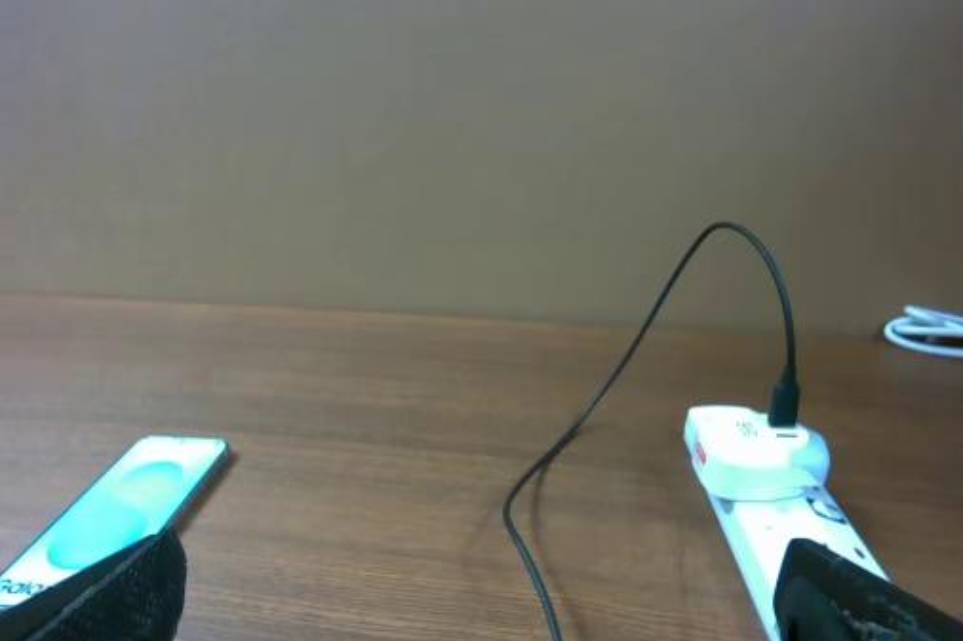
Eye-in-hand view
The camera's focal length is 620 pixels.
Tell the distance of the fingers tips to the phone. In mm, please. Use a full sentence. Distance from the claw tips to the phone is estimated at 363 millimetres.
